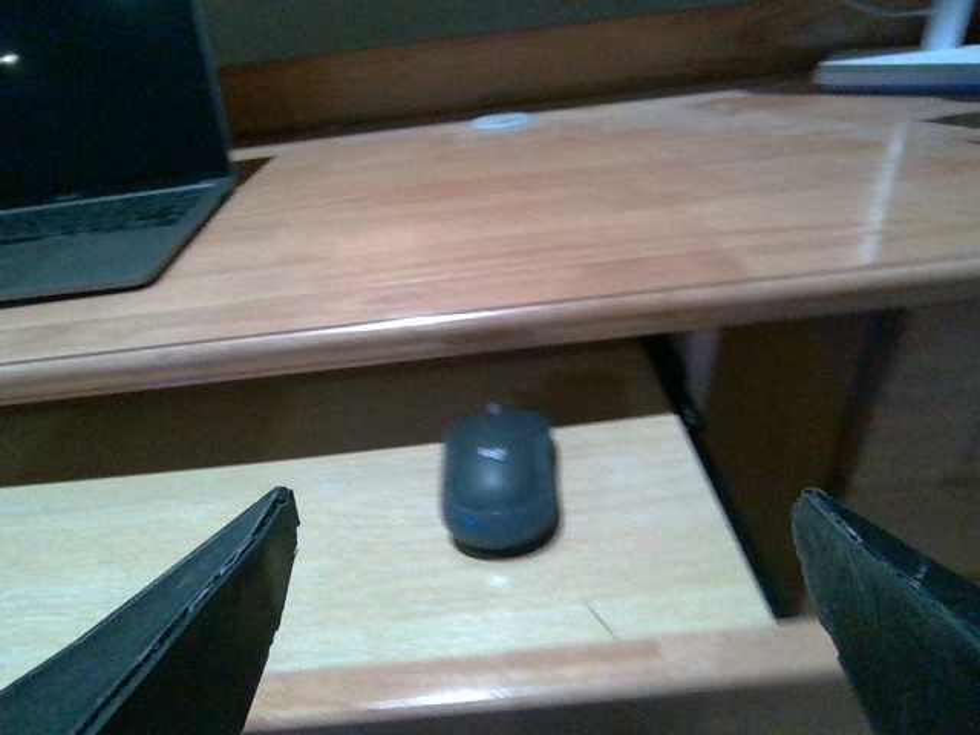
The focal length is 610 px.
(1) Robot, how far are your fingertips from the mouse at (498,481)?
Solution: 17.4 centimeters
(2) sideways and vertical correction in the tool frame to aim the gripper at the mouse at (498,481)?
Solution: left: 0.5 centimeters, down: 10.8 centimeters
